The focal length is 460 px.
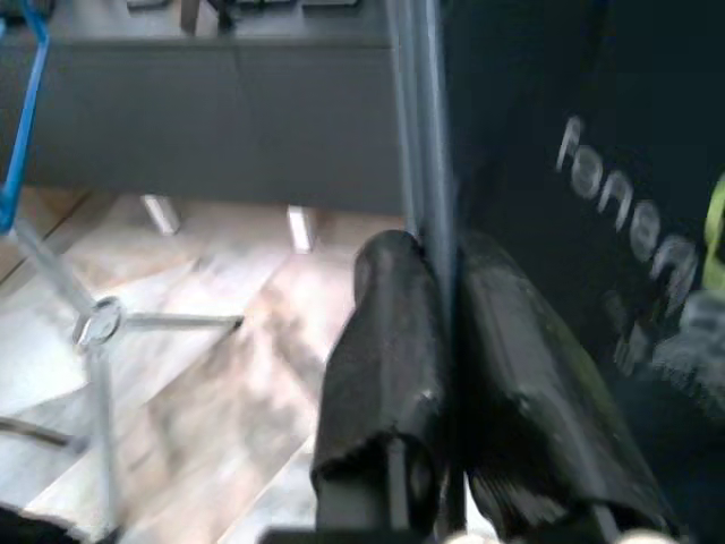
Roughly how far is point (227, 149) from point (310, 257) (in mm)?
364

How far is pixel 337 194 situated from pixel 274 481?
524mm

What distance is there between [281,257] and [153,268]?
1.084 ft

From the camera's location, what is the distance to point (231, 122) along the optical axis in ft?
2.618

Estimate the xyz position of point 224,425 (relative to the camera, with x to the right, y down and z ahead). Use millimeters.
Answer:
(-260, 295, 851)

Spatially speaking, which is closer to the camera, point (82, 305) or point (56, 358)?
point (82, 305)

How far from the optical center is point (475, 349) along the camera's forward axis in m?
0.063

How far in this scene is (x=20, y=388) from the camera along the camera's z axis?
0.939 metres

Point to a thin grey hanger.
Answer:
(431, 135)

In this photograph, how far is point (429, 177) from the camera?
0.076m

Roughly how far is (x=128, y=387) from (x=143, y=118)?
0.533m

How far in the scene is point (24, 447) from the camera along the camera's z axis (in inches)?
33.55

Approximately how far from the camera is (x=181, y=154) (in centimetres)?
87.6

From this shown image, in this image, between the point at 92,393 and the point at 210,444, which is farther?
the point at 210,444

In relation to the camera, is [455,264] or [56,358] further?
[56,358]

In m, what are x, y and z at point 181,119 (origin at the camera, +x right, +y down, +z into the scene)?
(-0.328, -0.271, 0.816)

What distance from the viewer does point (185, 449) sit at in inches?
32.57

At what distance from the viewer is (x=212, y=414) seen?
2.852 ft
